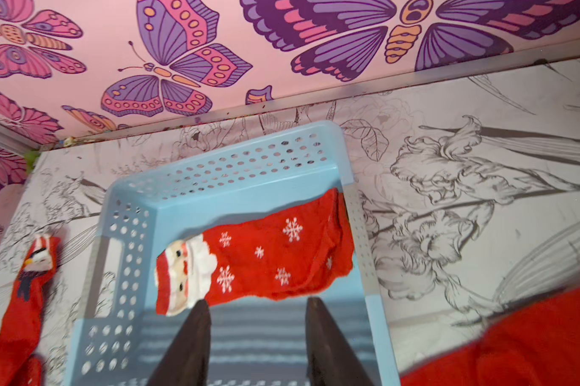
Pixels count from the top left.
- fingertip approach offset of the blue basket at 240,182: 25.1 cm
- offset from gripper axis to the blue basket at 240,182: 2.4 cm to the left; 10.6 cm down
